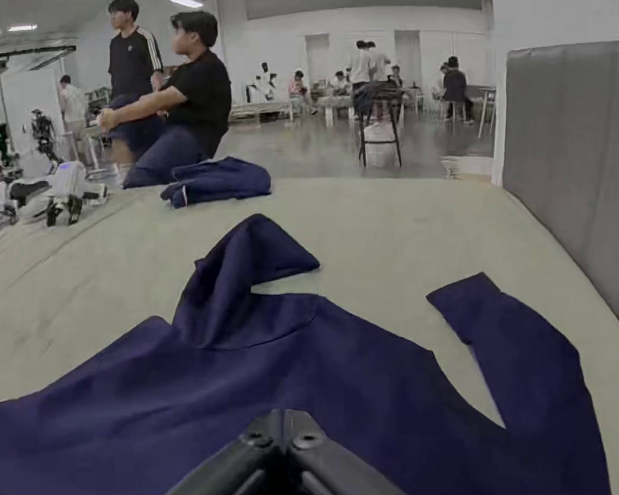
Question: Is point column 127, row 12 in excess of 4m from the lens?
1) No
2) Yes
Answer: 1

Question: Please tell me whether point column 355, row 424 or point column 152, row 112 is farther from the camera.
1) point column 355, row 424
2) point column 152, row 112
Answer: 2

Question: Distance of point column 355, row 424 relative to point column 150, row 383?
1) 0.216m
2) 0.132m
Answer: 1

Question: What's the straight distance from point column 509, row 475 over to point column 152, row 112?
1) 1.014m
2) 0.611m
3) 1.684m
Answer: 3

